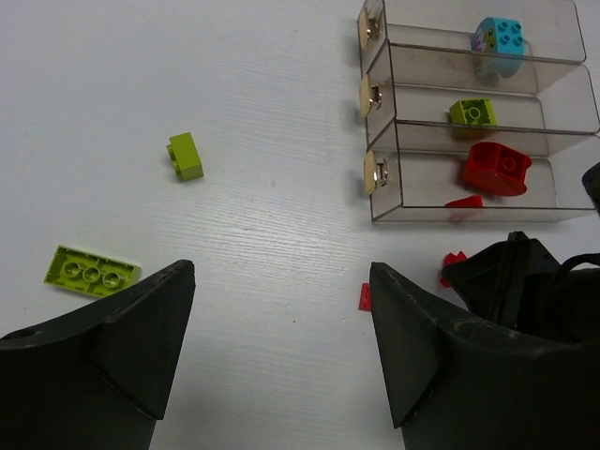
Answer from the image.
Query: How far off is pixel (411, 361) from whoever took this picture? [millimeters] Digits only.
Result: 97
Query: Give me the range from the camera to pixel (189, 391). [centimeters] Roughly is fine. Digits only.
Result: 31
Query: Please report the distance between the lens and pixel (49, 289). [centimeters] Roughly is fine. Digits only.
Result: 31
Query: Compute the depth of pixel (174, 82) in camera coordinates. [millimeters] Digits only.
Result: 364
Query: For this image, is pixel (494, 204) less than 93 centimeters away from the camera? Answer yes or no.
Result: yes
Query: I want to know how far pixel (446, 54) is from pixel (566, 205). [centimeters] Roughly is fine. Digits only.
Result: 21
